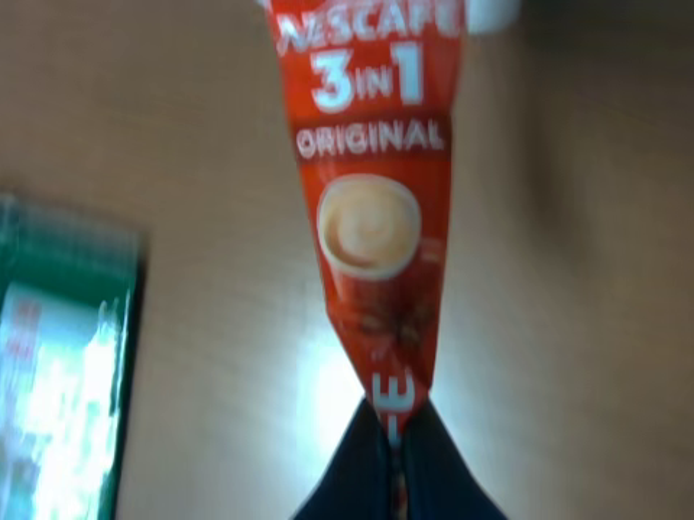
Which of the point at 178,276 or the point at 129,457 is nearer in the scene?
the point at 178,276

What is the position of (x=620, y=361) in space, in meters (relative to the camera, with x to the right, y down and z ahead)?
(0.096, 0.036, 0.156)

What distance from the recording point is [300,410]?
0.647 feet

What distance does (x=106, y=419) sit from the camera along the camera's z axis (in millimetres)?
227

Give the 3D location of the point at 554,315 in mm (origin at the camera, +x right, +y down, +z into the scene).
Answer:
(73, 20, 160)

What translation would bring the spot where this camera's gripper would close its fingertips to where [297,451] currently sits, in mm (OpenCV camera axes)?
(-28, 47, 106)

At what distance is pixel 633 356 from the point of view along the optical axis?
0.154 metres

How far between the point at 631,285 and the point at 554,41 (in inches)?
3.32

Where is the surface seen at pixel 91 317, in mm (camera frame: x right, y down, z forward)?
(-114, 26, 219)

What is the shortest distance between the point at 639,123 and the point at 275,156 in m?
0.126

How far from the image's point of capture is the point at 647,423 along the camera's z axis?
0.157 metres

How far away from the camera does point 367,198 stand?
6.9cm

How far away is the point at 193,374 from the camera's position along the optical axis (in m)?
0.210

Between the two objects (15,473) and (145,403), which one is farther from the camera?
(15,473)

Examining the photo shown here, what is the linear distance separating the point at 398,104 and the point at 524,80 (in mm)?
103

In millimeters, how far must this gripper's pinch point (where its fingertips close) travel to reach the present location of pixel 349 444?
25

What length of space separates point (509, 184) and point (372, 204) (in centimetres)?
10.3

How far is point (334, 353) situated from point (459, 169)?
0.086 m

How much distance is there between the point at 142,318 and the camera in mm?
212

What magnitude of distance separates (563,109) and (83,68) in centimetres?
18.7

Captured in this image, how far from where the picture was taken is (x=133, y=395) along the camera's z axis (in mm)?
221

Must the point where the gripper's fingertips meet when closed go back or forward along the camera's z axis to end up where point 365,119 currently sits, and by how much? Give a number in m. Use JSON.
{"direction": "back", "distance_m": 0.027}

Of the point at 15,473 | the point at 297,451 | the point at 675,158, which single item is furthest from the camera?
the point at 15,473

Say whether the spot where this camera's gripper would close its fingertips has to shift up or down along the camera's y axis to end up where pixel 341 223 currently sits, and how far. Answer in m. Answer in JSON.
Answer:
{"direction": "up", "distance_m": 0.040}

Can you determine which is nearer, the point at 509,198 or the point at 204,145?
the point at 509,198

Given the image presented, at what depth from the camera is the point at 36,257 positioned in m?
0.223

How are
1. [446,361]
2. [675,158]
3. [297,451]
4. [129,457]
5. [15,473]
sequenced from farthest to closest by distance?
[15,473] → [129,457] → [297,451] → [446,361] → [675,158]
